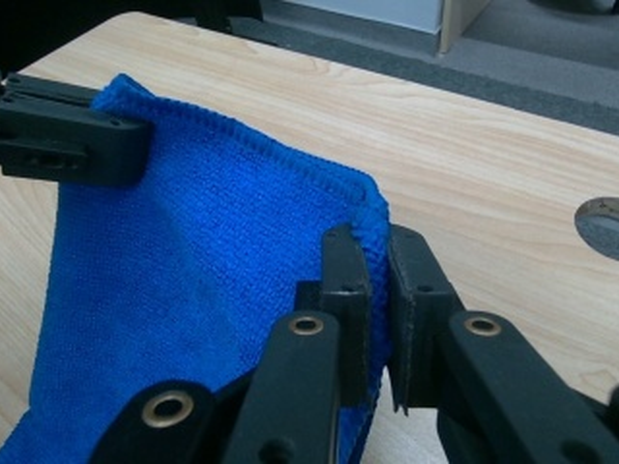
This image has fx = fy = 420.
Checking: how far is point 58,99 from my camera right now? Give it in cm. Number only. 13.2
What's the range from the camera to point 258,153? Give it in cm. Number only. 12.1
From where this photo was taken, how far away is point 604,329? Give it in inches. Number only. 8.0
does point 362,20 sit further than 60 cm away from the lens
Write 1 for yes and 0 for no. 1
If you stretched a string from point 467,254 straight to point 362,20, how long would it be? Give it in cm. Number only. 144.6
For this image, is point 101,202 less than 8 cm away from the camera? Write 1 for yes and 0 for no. 0
